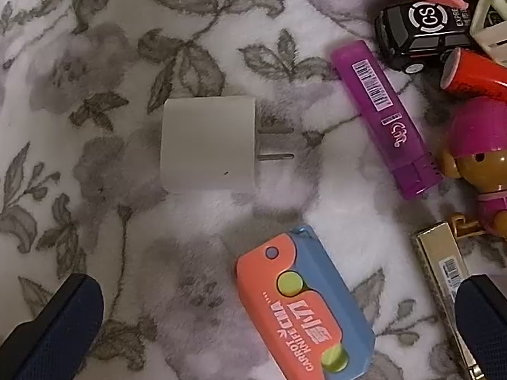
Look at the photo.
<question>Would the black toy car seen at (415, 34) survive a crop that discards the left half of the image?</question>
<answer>Yes</answer>
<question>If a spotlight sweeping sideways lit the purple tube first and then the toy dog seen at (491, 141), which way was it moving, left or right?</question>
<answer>Right</answer>
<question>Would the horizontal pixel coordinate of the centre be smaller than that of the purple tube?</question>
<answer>Yes</answer>
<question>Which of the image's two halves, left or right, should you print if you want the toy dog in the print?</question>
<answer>Right</answer>
